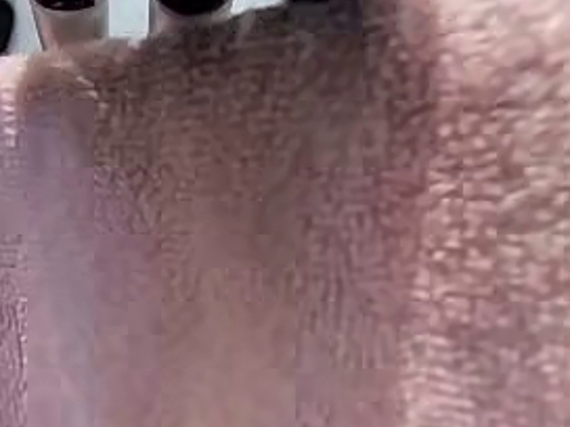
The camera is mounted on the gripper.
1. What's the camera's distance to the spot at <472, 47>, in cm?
It's roughly 12.0 centimetres from the lens.
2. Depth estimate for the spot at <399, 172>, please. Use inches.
Close to 5.0 inches.
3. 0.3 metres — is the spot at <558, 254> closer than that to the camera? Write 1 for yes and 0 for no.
1
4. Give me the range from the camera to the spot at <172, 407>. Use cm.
I'd say 14.7 centimetres.
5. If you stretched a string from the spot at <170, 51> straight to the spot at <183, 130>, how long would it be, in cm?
The distance is about 1.5 centimetres.
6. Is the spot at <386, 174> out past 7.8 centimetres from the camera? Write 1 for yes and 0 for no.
1
